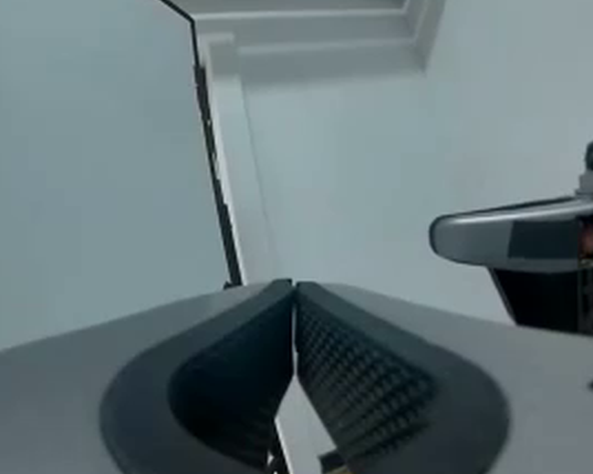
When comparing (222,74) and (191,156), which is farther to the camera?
(222,74)

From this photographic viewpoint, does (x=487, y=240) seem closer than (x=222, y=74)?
Yes

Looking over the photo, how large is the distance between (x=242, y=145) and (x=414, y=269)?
909 mm

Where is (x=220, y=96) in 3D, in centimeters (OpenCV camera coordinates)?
(-29.1, -51.2, 115.1)

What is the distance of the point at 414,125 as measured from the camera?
4.748 ft

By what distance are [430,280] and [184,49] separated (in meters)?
1.358

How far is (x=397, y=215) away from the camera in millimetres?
1438

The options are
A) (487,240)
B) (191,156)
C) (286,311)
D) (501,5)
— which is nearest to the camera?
(286,311)

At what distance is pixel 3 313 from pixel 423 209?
147.0cm

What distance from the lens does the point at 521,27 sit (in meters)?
0.890

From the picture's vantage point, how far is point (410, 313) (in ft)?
0.310

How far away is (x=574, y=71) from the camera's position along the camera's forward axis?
78.8 cm

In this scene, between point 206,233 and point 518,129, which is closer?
point 206,233

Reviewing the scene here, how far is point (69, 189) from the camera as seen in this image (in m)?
0.472

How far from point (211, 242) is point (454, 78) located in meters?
1.226

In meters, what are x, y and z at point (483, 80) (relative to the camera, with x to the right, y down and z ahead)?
(0.769, -0.579, 1.139)

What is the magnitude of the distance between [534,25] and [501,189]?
646 millimetres

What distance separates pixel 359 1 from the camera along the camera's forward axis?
1.329m

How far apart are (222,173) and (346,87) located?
0.657 m

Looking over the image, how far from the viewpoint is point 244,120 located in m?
1.188

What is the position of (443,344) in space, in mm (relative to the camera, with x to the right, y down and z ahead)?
(33, 26, 76)

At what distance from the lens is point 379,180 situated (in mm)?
1403

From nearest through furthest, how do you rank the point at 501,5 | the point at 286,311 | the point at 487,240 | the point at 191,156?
the point at 286,311 < the point at 487,240 < the point at 191,156 < the point at 501,5
